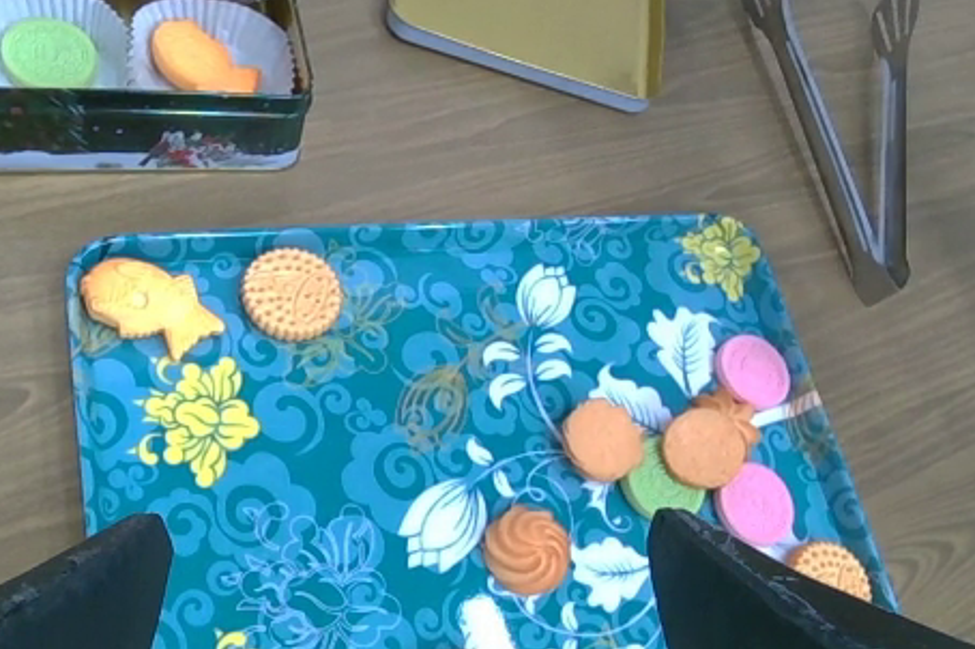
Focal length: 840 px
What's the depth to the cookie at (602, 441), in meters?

0.411 m

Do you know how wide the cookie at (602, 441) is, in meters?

0.041 m

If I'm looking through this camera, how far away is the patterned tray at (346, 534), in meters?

0.377 m

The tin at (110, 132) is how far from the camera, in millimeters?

388 mm

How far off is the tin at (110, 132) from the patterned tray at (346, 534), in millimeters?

216 mm

